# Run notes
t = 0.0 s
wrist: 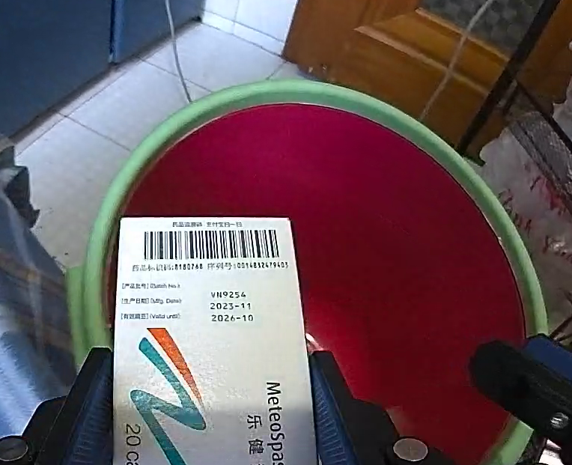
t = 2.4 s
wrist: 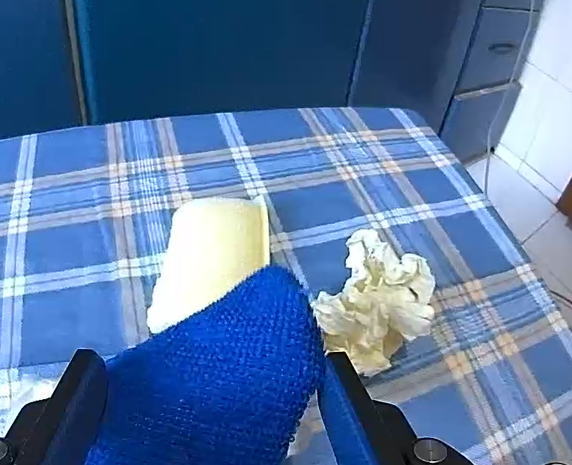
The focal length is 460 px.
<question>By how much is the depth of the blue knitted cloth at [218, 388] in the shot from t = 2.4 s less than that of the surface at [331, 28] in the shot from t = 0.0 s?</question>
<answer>997 mm</answer>
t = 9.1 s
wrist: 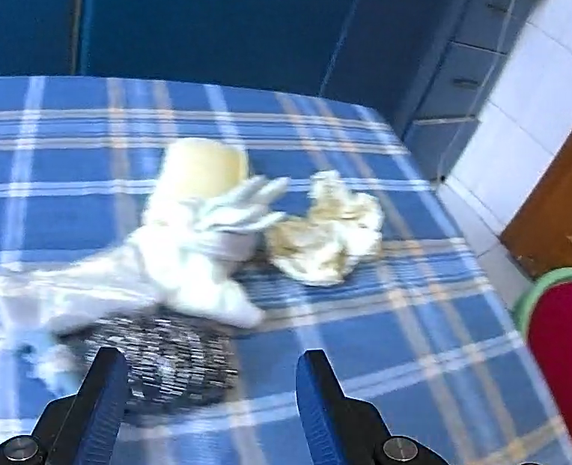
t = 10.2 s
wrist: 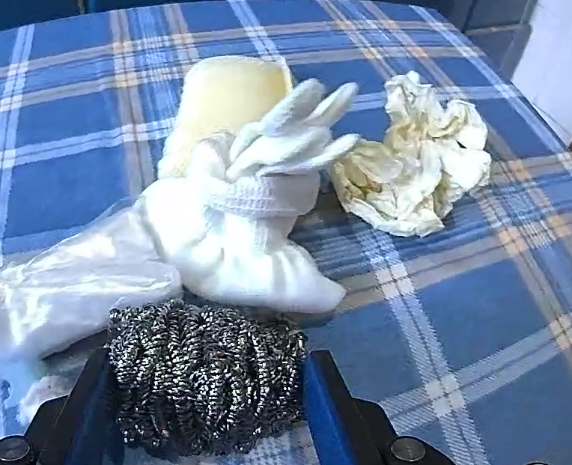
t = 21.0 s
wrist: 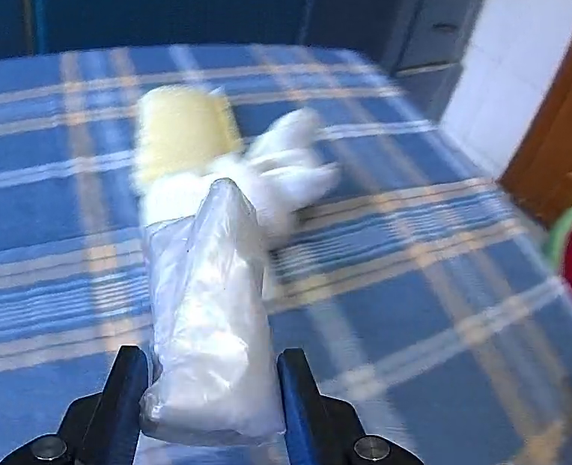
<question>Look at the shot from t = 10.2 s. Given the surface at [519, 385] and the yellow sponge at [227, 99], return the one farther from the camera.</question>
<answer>the yellow sponge at [227, 99]</answer>
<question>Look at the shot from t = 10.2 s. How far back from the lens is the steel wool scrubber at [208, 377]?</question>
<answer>112 mm</answer>
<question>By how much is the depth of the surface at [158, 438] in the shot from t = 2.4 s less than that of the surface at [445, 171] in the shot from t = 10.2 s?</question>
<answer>57 mm</answer>
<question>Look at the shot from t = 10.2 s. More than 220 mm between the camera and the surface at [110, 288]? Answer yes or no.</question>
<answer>no</answer>
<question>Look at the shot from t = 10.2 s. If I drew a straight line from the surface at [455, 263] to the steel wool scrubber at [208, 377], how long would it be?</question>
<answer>116 mm</answer>
